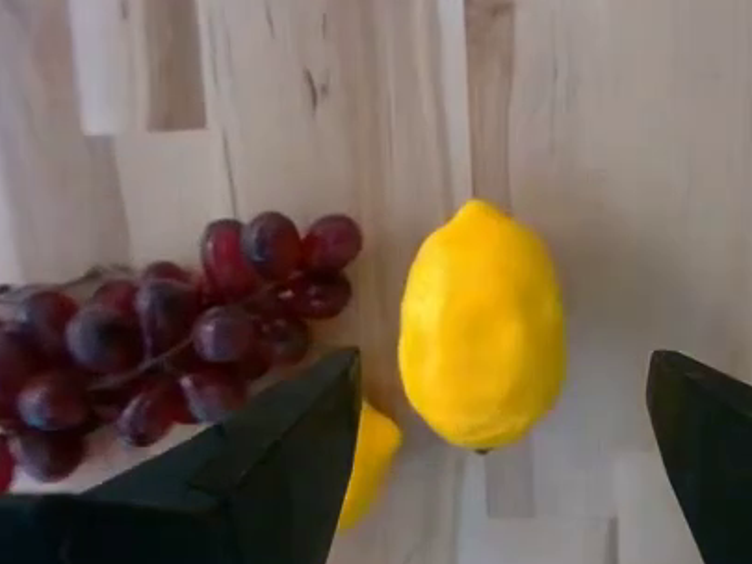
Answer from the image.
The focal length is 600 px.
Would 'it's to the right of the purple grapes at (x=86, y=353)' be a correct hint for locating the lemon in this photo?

Yes

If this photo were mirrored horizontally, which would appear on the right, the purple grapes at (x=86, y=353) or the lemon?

The purple grapes

